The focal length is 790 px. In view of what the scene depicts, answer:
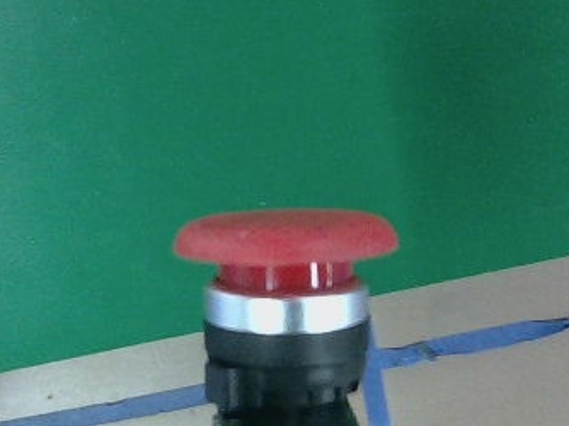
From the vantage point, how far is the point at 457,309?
361 mm

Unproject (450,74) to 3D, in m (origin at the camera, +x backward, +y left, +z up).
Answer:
(-0.281, -0.057, 0.048)

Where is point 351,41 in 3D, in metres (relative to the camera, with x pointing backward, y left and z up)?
(-0.278, -0.023, 0.059)

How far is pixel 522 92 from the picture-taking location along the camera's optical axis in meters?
0.28

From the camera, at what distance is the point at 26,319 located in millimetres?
284

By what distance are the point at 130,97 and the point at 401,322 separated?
6.41 inches

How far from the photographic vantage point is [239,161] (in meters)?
0.28

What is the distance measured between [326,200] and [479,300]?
0.380 ft

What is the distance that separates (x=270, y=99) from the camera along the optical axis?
279 millimetres

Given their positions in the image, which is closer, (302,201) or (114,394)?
(302,201)

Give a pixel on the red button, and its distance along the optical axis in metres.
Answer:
[285, 273], 0.140 metres

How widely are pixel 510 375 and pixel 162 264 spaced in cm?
17.7

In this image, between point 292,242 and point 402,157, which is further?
point 402,157

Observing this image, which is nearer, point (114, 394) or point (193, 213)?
point (193, 213)

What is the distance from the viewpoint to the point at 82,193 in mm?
281

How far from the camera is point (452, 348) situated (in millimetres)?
364

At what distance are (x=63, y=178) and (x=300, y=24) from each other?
0.10m

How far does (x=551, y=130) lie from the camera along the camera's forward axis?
0.929 feet
